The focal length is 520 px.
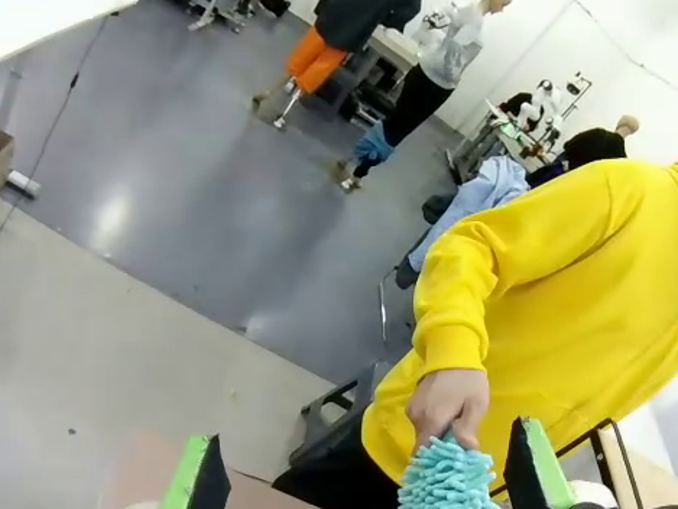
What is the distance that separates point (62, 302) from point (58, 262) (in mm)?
199

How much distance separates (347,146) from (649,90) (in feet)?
12.141

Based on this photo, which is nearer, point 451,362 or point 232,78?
point 451,362

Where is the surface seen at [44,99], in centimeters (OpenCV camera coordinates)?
(-162.3, -89.3, 249.9)

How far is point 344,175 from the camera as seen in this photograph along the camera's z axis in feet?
12.939

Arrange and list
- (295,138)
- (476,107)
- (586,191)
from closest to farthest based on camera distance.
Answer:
(586,191), (295,138), (476,107)

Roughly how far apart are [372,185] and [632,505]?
3911 millimetres

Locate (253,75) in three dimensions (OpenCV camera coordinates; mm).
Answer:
(-768, -1633, 4529)

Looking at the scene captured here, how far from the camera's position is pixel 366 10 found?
11.244 ft

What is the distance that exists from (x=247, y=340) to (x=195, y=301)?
0.916 ft

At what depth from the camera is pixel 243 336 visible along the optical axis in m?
2.184

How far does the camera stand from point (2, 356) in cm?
141.5

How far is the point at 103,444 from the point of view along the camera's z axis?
143.8 centimetres

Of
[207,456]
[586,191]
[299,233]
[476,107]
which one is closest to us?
[207,456]

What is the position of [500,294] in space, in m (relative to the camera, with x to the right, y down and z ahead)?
(0.231, 0.054, 0.717)

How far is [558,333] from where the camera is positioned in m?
0.728

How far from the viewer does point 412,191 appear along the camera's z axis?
4.670m

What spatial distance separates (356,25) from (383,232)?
1.506 metres

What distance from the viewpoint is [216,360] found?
197.5 cm

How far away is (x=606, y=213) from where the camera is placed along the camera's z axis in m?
0.671

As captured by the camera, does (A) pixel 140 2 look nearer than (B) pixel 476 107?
Yes

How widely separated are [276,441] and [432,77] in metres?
2.570

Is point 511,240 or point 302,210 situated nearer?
point 511,240
